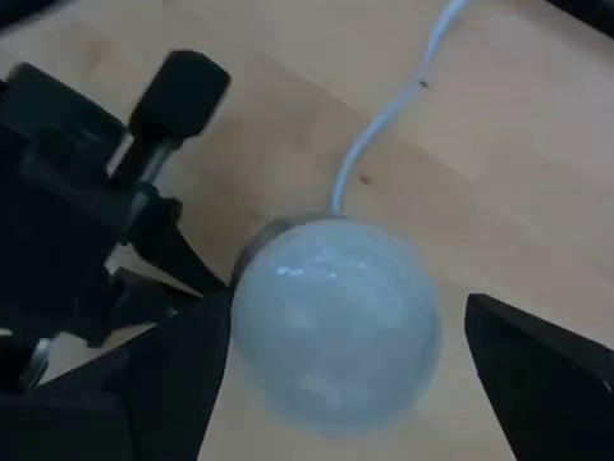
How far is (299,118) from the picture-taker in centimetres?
25.5

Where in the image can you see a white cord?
[377,124]

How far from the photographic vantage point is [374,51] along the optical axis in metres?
0.258

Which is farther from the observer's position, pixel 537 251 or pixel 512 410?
pixel 537 251

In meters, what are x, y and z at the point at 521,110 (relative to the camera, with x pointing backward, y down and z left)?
(-0.253, -0.073, -0.131)

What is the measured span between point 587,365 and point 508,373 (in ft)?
0.074

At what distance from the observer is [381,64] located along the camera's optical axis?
0.257m

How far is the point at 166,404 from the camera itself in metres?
0.069

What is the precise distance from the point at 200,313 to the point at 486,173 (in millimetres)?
214

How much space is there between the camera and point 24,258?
0.113 meters

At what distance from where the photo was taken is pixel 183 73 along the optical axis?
0.170m

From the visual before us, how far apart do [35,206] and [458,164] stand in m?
0.219

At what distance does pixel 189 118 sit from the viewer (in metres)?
0.171

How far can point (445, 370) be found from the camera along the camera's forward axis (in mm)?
239

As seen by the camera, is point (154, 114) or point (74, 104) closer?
point (74, 104)

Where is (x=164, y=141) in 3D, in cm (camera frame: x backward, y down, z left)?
(-17.9, -3.8, 6.1)

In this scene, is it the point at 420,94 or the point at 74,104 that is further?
the point at 420,94

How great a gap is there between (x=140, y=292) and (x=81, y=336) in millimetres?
28
